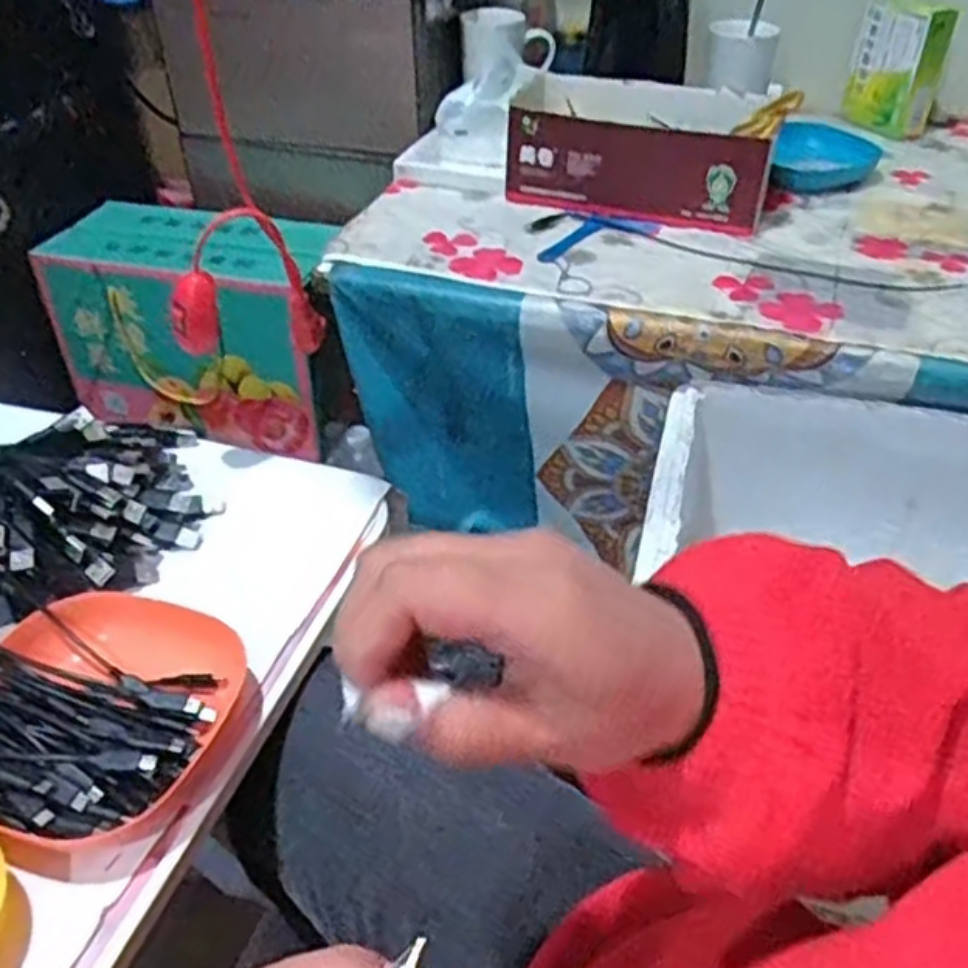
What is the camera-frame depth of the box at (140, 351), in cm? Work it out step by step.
Edge pixels: (37, 287), (289, 287)
Actual size across the line of sight ≈ 30.5 cm
Size in pixels = 289 − 37 = 252 px
Focal length ≈ 910 px
Distance from the camera = focal length × actual size ÷ size in pixels = 910 × 30.5 ÷ 252 = 110.1 cm
